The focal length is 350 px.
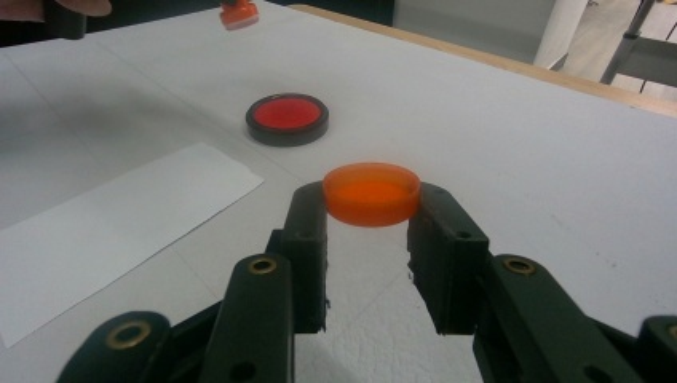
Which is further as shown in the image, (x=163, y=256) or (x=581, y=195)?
(x=581, y=195)

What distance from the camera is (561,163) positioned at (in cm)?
25.9

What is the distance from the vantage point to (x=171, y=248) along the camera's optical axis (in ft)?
0.637

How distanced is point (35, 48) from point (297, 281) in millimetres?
529

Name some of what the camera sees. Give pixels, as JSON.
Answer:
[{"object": "held stamp", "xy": [238, 15]}, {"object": "shallow orange round cap", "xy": [371, 193]}]

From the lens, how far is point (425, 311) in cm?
16.6

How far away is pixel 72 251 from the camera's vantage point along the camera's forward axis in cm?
19.2

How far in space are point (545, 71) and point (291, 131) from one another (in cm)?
36.6

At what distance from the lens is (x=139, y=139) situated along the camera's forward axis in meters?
0.278

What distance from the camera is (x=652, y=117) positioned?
1.025ft

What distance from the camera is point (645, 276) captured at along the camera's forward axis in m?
0.182

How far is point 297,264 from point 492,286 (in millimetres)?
39

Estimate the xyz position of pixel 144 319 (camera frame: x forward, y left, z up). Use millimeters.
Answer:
(59, 33, -22)

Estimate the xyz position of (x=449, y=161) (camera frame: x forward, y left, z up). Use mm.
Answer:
(259, -83, 22)

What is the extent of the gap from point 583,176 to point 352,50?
0.977 ft

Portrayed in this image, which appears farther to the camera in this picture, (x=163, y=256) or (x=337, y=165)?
(x=337, y=165)

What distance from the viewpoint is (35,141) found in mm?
274

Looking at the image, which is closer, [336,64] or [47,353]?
[47,353]
